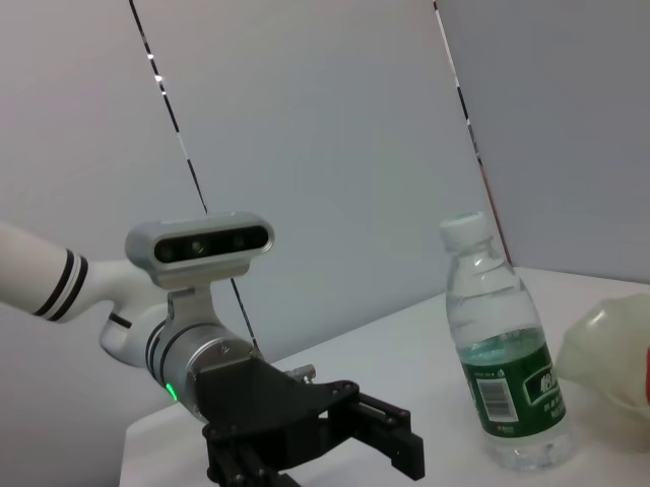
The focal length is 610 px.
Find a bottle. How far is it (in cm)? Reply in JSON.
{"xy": [498, 334], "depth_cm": 40.4}
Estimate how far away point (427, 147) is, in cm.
89.5
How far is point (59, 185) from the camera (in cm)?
77.7
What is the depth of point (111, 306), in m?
0.803
